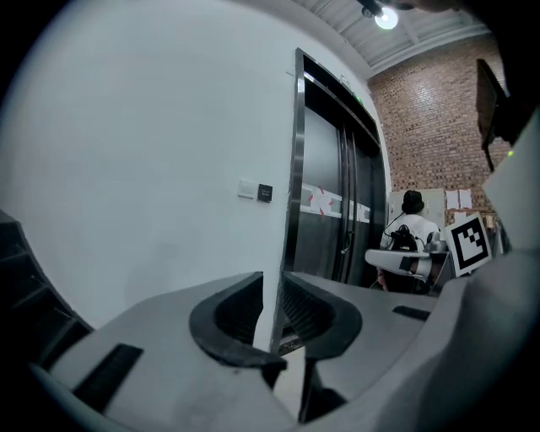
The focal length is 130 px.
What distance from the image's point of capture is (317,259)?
1.090m

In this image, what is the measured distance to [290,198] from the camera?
0.702 meters

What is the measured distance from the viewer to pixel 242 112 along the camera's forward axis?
54.8 centimetres

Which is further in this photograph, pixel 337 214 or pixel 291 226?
pixel 337 214

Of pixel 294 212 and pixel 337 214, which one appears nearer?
pixel 294 212

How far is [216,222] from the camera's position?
0.506 m

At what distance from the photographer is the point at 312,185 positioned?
1001 mm

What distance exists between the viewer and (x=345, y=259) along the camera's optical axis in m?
1.363

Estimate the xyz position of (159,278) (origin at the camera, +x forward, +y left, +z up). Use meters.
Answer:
(0.368, 0.429, -0.239)

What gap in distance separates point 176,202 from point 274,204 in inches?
17.57

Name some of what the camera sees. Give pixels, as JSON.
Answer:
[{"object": "person", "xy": [411, 227]}]

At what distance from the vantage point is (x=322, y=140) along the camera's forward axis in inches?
42.76

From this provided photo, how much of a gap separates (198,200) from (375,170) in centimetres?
270.2

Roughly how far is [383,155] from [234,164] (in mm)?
3136

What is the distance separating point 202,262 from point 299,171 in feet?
2.320

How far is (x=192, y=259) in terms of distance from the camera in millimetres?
450

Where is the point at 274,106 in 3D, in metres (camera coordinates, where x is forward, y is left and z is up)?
(0.657, -0.025, 0.689)

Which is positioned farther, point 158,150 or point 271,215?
point 271,215
